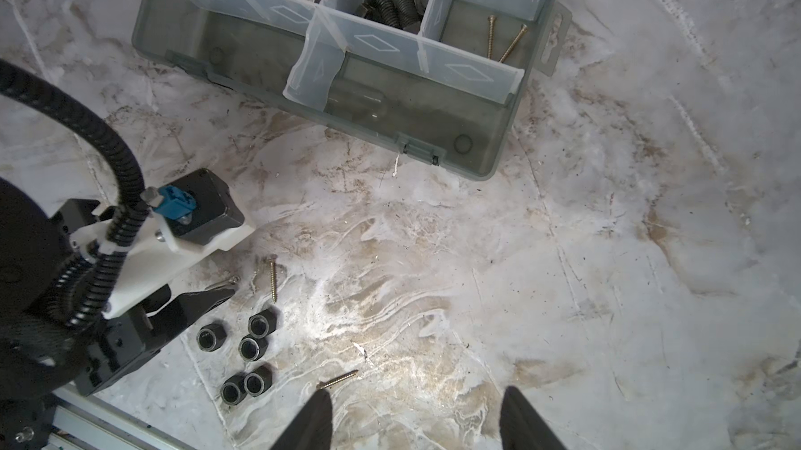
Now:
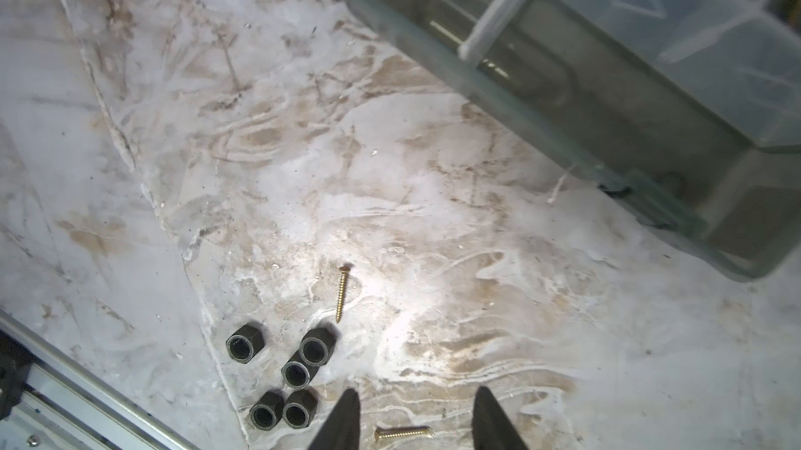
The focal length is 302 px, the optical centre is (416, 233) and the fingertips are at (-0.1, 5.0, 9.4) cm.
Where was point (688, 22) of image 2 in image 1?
[409, 50]
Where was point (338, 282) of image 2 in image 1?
[270, 272]
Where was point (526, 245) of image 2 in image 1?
[387, 209]
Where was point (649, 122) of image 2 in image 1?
[437, 109]
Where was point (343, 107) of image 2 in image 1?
[253, 152]
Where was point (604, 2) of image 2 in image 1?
[374, 51]
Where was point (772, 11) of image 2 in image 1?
[427, 36]
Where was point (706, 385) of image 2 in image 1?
[540, 274]
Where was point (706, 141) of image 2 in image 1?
[476, 111]
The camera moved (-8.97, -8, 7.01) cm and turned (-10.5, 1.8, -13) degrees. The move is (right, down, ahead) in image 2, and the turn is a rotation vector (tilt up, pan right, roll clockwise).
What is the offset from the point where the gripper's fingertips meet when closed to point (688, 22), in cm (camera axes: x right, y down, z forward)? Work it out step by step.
Same point in image 1: (409, 50)
Lens distortion: small
Without the rotation = (409, 50) rotated by (10.5, -1.8, 13) degrees = (452, -33)
Shift in x = 452 - 688 = -236 px
Pixels from centre = 452 - 416 = 36 px
Depth = (focal length · move right - pixels from centre · move ahead) / shift = (302 · (-8.97) - 36 · 7.01) / (-236) = (-2708.94 - 252.36) / (-236) = -2961.3 / (-236) = 12.5 cm
Right of the camera ≈ 11.3 cm
Down from the camera ≈ -8.2 cm
Offset = (right, down, depth) - fingertips = (11.3, -8.2, 12.5) - (-0.1, 5.0, 9.4) = (11.4, -13.2, 3.1) cm
Between the fingers? no
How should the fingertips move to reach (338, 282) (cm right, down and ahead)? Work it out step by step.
Same point in image 1: (270, 272)
Lens distortion: small
Without the rotation = (270, 272) rotated by (10.5, -1.8, 13) degrees = (259, 182)
Shift in y = 182 - 282 = -100 px
Pixels from centre = 182 - 233 = -51 px
Depth = (focal length · move down - pixels from centre · move ahead) / shift = (302 · (-8) - (-51) · 7.01) / (-100) = (-2416 - (-357.51)) / (-100) = -2058.49 / (-100) = 20.6 cm
Right of the camera ≈ -5.3 cm
Down from the camera ≈ 3.1 cm
Offset = (right, down, depth) - fingertips = (-5.3, 3.1, 20.6) - (-0.1, 5.0, 9.4) = (-5.2, -1.9, 11.2) cm
Between the fingers? no
